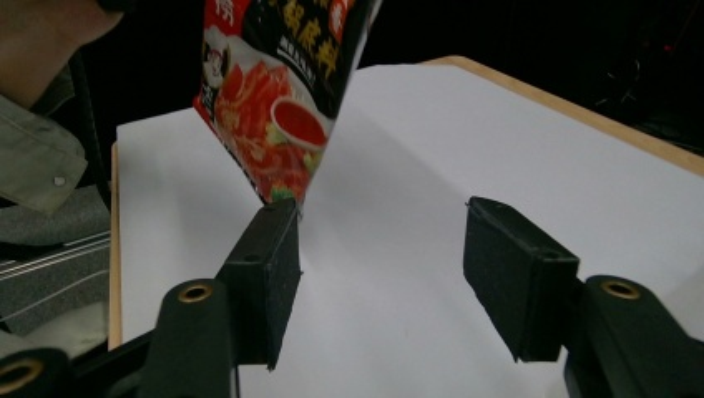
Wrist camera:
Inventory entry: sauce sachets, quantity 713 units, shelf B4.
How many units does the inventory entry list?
The entry lists 713 units.
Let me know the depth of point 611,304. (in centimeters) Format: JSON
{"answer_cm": 6.1}
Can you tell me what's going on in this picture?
A colourful food packet is being held over a white tabletop, with the two black jaws of a gripper in the foreground.
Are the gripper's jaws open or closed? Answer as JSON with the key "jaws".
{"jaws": "open"}
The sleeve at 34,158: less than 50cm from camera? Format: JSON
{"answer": true}
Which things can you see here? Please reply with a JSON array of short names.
["printed food packet", "white tabletop", "black gripper jaws", "person's hand", "sleeve"]
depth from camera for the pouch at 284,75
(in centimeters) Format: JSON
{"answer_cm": 22.0}
